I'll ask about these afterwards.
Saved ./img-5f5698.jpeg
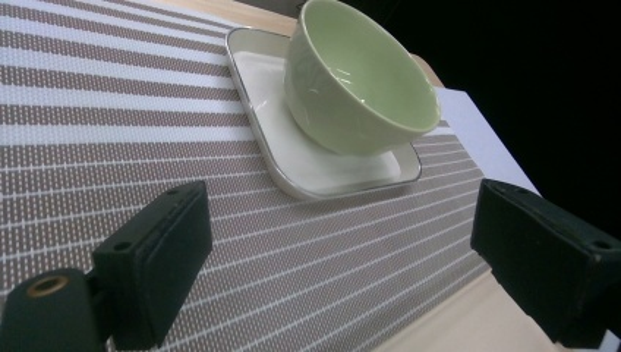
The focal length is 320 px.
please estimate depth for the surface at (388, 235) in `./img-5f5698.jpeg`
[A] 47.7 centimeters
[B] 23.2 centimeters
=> [B] 23.2 centimeters
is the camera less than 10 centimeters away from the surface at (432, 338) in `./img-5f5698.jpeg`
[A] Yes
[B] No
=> [B] No
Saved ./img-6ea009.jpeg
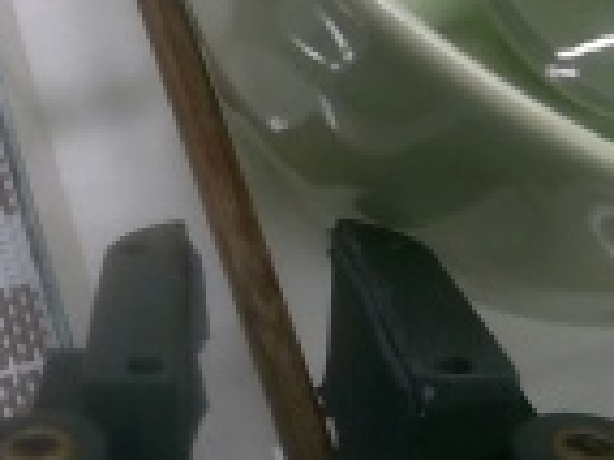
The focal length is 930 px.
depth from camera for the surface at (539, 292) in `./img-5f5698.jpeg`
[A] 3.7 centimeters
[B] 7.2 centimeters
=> [B] 7.2 centimeters
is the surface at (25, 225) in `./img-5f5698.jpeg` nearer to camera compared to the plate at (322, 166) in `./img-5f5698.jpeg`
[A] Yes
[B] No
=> [A] Yes
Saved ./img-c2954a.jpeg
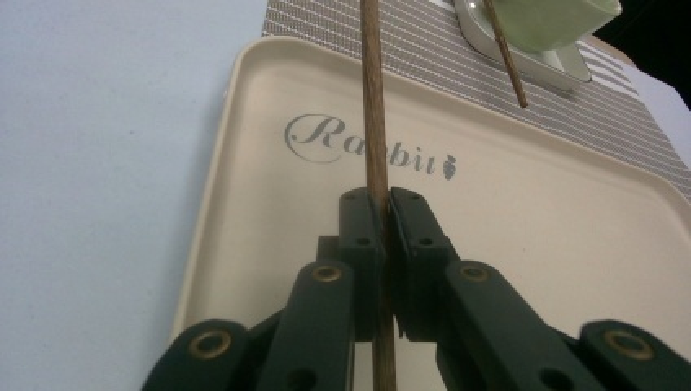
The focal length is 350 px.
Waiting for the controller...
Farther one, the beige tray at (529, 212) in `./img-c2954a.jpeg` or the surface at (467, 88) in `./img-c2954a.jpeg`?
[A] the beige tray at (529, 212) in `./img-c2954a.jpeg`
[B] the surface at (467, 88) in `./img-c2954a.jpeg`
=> [B] the surface at (467, 88) in `./img-c2954a.jpeg`
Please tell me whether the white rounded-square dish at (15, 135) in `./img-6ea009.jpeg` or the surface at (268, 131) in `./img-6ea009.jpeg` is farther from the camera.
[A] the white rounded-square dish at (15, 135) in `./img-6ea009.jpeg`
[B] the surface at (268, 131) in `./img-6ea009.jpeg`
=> [A] the white rounded-square dish at (15, 135) in `./img-6ea009.jpeg`
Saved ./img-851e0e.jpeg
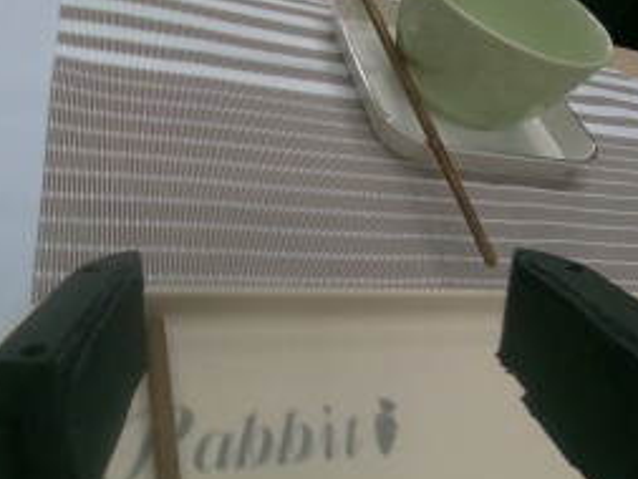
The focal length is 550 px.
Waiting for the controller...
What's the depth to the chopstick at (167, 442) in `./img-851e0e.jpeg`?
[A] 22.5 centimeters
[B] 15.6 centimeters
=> [B] 15.6 centimeters
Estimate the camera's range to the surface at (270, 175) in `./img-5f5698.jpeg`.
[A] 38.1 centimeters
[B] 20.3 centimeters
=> [B] 20.3 centimeters
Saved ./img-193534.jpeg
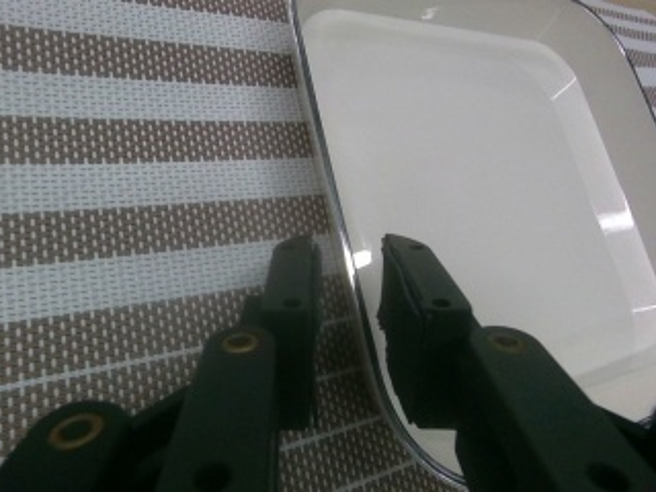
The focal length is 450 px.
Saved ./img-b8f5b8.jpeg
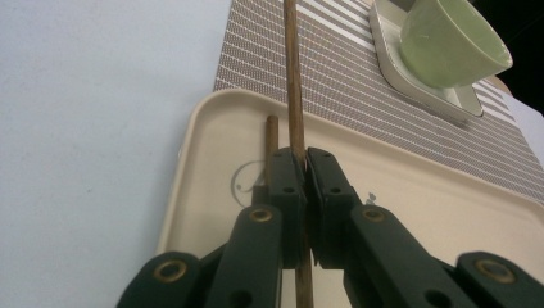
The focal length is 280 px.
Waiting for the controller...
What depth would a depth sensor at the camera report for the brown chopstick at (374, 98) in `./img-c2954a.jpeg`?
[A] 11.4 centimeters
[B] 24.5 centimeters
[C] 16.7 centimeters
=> [A] 11.4 centimeters
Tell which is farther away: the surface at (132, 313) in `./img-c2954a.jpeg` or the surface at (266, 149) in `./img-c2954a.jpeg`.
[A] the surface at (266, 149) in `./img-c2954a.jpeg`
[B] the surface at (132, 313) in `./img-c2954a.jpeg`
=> [A] the surface at (266, 149) in `./img-c2954a.jpeg`
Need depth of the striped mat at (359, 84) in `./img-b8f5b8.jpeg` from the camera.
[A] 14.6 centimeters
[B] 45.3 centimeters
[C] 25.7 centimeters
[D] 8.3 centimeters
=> [C] 25.7 centimeters
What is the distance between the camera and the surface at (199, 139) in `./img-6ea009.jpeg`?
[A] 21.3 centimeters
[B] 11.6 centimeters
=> [B] 11.6 centimeters
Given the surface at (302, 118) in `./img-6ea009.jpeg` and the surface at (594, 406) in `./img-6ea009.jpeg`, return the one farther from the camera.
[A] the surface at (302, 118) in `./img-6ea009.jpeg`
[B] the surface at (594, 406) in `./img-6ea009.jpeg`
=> [B] the surface at (594, 406) in `./img-6ea009.jpeg`
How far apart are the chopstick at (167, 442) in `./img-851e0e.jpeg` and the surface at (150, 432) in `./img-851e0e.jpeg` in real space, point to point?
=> 0.6 centimeters
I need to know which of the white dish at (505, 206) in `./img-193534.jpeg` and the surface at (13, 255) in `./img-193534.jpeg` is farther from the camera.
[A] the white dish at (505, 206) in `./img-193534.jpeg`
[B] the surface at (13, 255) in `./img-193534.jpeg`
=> [A] the white dish at (505, 206) in `./img-193534.jpeg`
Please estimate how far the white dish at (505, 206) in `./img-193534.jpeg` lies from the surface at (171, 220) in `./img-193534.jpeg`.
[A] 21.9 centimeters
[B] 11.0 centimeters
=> [B] 11.0 centimeters
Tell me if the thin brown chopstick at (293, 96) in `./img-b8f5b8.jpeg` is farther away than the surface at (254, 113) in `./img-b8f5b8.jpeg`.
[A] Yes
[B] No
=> [B] No
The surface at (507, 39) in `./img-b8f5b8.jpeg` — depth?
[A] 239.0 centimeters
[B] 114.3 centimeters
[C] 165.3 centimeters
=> [B] 114.3 centimeters
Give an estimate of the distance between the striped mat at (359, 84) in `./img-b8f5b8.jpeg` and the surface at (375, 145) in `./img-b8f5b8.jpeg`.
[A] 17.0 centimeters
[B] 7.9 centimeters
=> [B] 7.9 centimeters
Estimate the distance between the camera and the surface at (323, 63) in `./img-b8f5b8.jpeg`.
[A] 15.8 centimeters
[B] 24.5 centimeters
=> [B] 24.5 centimeters
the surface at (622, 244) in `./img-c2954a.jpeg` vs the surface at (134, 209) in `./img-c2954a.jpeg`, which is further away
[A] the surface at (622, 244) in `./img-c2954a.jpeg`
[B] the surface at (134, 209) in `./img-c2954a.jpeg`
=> [A] the surface at (622, 244) in `./img-c2954a.jpeg`
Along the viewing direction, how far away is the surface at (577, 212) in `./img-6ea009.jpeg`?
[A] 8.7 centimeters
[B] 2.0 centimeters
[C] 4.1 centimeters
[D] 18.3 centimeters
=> [A] 8.7 centimeters
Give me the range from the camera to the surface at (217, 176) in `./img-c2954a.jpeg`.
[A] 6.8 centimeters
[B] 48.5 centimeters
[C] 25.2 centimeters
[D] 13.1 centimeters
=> [D] 13.1 centimeters
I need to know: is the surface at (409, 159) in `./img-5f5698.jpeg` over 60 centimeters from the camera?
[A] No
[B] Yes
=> [A] No
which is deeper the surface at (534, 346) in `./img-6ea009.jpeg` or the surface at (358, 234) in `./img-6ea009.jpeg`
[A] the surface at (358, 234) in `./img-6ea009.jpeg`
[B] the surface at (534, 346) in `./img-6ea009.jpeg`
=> [B] the surface at (534, 346) in `./img-6ea009.jpeg`
